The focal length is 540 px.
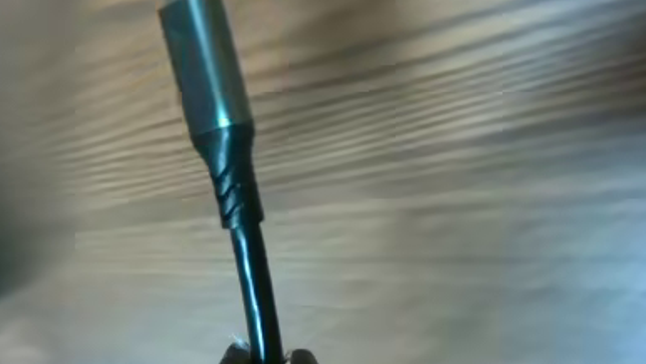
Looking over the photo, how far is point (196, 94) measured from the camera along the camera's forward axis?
0.080 m

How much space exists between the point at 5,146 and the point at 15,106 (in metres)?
0.040

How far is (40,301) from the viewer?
1.144 feet

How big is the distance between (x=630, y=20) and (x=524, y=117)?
0.026 m

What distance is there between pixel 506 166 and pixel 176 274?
0.504 feet

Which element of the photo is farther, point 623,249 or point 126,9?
point 126,9

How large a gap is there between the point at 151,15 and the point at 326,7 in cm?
7.0

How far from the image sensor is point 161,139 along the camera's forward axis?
7.76 inches

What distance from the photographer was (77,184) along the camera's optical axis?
0.252 m

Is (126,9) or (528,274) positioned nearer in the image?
(528,274)

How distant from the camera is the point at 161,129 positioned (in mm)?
194

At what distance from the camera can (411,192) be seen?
14.1 cm

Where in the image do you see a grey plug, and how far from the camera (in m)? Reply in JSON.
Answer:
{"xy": [201, 37], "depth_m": 0.078}

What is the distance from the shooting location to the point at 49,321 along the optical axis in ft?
1.168

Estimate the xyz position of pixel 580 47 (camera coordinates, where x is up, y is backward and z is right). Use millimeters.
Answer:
(25, -105, 48)

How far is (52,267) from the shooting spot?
12.33 inches

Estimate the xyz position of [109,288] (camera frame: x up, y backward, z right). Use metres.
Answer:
(-0.055, -0.275, -0.112)

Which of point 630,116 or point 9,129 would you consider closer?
point 630,116
